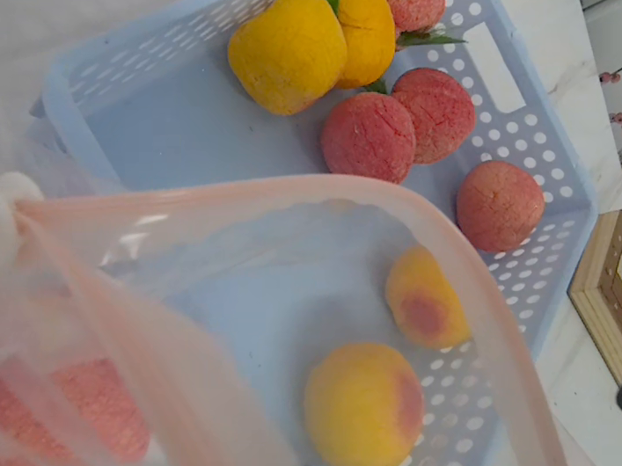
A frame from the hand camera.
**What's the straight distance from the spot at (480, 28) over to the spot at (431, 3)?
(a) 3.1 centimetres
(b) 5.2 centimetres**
(b) 5.2 centimetres

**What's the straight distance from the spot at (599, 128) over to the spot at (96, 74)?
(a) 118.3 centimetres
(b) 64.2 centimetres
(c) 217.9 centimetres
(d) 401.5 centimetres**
(b) 64.2 centimetres

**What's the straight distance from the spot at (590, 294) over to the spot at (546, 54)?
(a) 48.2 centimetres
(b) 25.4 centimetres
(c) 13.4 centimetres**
(b) 25.4 centimetres

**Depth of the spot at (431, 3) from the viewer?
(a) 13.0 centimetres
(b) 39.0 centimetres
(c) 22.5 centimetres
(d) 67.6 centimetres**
(b) 39.0 centimetres

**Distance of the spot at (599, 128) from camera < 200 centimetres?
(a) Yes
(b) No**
(a) Yes

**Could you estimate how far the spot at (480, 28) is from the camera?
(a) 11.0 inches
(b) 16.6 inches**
(b) 16.6 inches

